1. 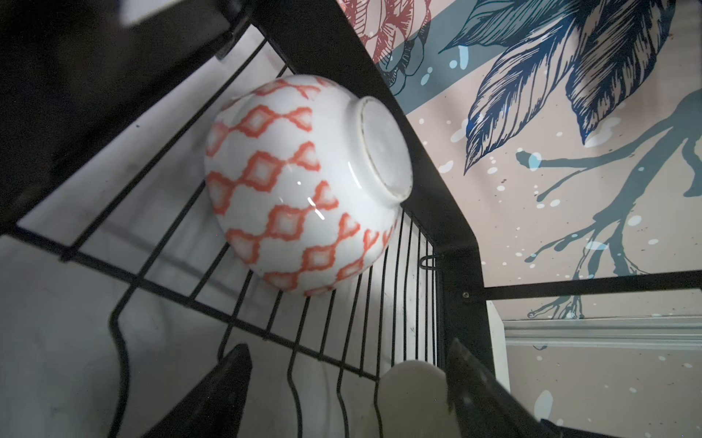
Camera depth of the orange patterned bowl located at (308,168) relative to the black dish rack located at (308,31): closer.
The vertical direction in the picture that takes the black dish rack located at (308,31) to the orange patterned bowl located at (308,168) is down.
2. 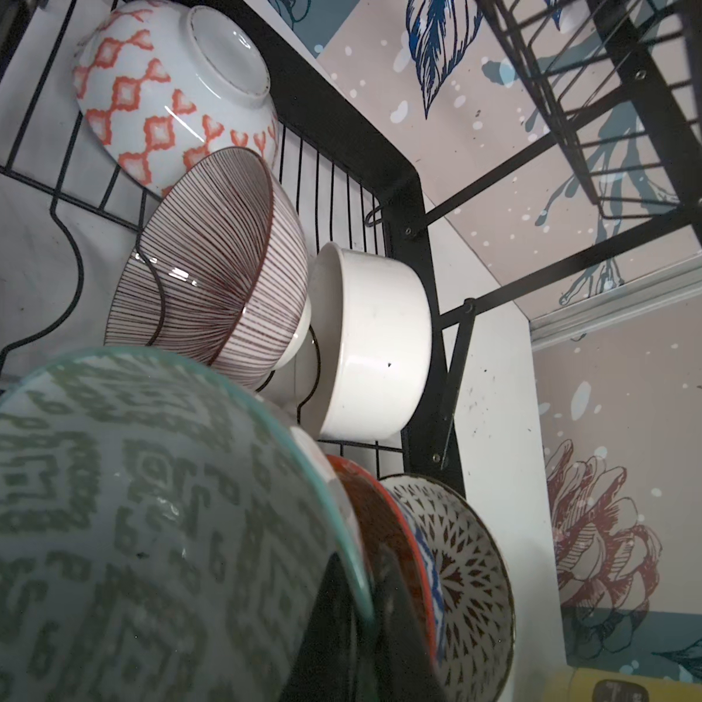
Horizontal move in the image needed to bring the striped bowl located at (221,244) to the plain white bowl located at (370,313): right.
